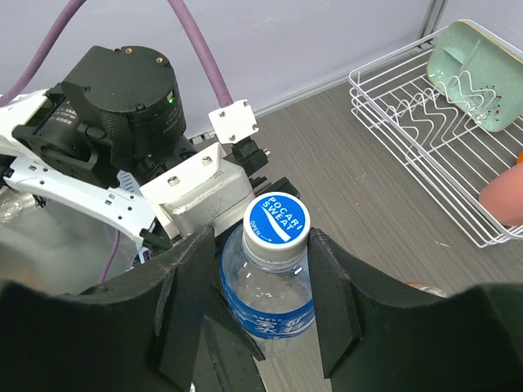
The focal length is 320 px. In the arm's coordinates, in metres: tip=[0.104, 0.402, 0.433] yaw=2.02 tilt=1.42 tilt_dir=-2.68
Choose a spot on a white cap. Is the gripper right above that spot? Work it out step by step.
White cap: at (276, 220)
Where the gripper would land: (256, 234)
Gap right in the picture ≈ 0.011 m
Gap up in the picture ≈ -0.001 m
Picture right, in the arm's axes = (cos(yaw), sin(yaw)) = (cos(2.02), sin(2.02)) = (-0.434, 0.901)
Picture up, in the arm's axes = (-sin(yaw), cos(yaw)) = (-0.901, -0.434)
Move = gap right · picture right + gap up · picture up = 0.011 · (-0.434, 0.901) + (-0.001) · (-0.901, -0.434) = (-0.004, 0.010) m
Goal = tip + move = (0.104, 0.402) + (-0.004, 0.010) = (0.100, 0.412) m
Distance to move = √((-0.004)² + 0.010²) = 0.011 m
Lined up (within 0.02 m)? 0.011 < 0.02, so yes
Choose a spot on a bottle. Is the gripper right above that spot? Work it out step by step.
Bottle: at (264, 269)
Where the gripper would land: (256, 234)
Gap right in the picture ≈ 0.003 m
Gap up in the picture ≈ -0.016 m
Picture right, in the arm's axes = (cos(yaw), sin(yaw)) = (cos(2.02), sin(2.02)) = (-0.434, 0.901)
Picture up, in the arm's axes = (-sin(yaw), cos(yaw)) = (-0.901, -0.434)
Move = gap right · picture right + gap up · picture up = 0.003 · (-0.434, 0.901) + (-0.016) · (-0.901, -0.434) = (0.013, 0.010) m
Goal = tip + move = (0.104, 0.402) + (0.013, 0.010) = (0.117, 0.412) m
Distance to move = √(0.013² + 0.010²) = 0.016 m
Lined up (within 0.02 m)? 0.016 < 0.02, so yes
